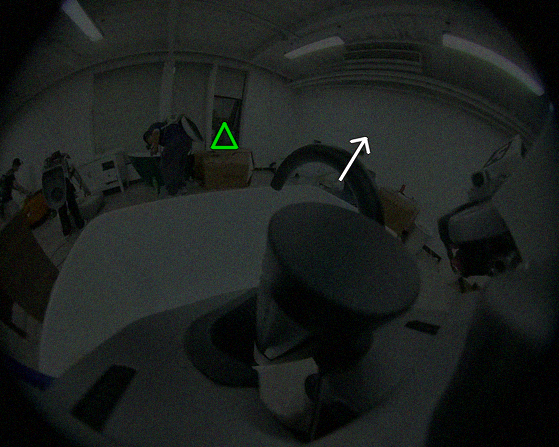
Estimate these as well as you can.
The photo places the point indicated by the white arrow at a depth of 2.0 metres.
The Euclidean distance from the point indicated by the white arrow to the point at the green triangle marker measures 3.1 metres.
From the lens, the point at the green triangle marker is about 2.7 metres away.
